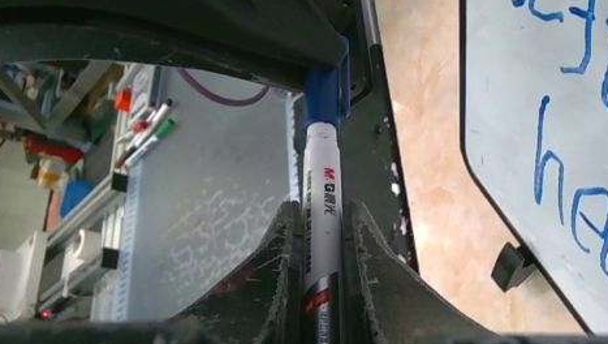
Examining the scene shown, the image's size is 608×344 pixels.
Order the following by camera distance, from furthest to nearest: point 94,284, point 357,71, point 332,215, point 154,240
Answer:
1. point 94,284
2. point 154,240
3. point 357,71
4. point 332,215

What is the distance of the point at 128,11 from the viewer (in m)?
0.13

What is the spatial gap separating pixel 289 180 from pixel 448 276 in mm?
208

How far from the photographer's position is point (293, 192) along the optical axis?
0.53m

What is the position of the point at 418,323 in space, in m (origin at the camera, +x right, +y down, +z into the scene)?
(0.015, 0.019, 0.073)

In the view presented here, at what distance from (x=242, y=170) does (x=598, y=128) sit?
44.8cm

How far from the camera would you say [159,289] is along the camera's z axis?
0.69m

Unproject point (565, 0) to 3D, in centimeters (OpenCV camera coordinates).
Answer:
(9.7, -6.3, 19.8)

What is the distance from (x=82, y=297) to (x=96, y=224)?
0.12m

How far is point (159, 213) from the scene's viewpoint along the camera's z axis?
2.467 feet

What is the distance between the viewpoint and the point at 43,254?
1020 mm

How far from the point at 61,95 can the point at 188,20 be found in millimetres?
3924

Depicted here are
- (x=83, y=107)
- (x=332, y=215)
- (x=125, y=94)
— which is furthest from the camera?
(x=83, y=107)

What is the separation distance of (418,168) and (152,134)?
49.9 cm

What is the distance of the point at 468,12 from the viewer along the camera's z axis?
0.916 feet

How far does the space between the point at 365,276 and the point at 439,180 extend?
0.33 metres

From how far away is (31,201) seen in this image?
14.690 feet

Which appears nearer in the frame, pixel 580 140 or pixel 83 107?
pixel 580 140

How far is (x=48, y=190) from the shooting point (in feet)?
14.29

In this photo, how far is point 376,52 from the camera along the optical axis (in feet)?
1.64

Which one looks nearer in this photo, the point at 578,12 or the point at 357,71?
the point at 578,12

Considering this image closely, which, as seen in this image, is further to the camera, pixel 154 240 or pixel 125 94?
pixel 125 94

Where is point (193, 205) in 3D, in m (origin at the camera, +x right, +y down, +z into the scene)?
(-0.130, 0.038, 0.684)
